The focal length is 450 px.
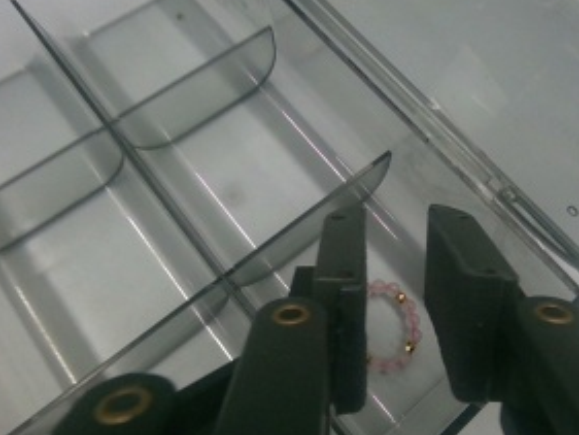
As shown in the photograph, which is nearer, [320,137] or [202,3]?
[320,137]

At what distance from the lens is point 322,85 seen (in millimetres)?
146

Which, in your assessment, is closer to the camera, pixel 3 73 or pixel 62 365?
pixel 62 365

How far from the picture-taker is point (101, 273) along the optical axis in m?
0.148

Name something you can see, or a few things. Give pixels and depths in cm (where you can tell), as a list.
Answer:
- curved divider (303, 236): 13.4 cm
- pink bead ring (392, 328)

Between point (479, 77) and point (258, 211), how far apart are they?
3.90 inches

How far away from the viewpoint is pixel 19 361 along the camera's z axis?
0.469 feet

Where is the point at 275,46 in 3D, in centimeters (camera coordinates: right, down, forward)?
(-0.4, -5.8, 15.4)

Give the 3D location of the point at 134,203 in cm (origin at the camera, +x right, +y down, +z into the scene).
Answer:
(-5.0, -0.5, 15.5)

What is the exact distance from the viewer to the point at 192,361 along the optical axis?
13.6 centimetres

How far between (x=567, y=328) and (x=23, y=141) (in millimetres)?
175

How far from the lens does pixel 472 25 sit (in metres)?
0.173

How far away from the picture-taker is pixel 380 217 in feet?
0.479

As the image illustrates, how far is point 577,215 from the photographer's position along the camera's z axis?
0.474 ft

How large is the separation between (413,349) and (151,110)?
4.22 inches

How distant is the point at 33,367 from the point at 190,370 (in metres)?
0.046

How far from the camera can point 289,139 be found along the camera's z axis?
0.159m

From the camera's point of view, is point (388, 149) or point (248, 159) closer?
point (388, 149)
